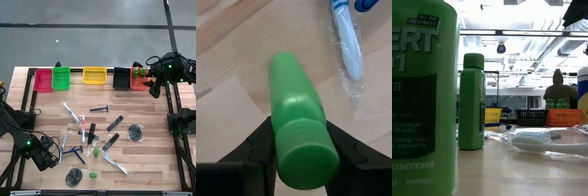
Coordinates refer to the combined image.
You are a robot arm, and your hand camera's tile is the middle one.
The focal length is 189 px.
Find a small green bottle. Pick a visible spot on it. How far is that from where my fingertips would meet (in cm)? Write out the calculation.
Where the fingertips would meet: pixel (294, 126), depth ≈ 11.0 cm
Small green bottle: pixel (290, 97), depth ≈ 8.2 cm
Ahead = object depth - fingertip depth = 8.2 - 11.0 = -2.8 cm
Right of the fingertips ≈ -0.4 cm
Down from the fingertips ≈ -1.7 cm
Straight-line distance = sqrt(ahead^2 + right^2 + down^2) = sqrt((-2.8)^2 + (-0.4)^2 + (-1.7)^2) = 3.3 cm
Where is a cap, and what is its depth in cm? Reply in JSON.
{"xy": [277, 139], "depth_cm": 7.4}
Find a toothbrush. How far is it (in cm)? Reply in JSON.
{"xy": [346, 39], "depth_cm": 14.4}
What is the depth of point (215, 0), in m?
0.129
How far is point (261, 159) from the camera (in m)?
0.060
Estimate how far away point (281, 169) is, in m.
0.068
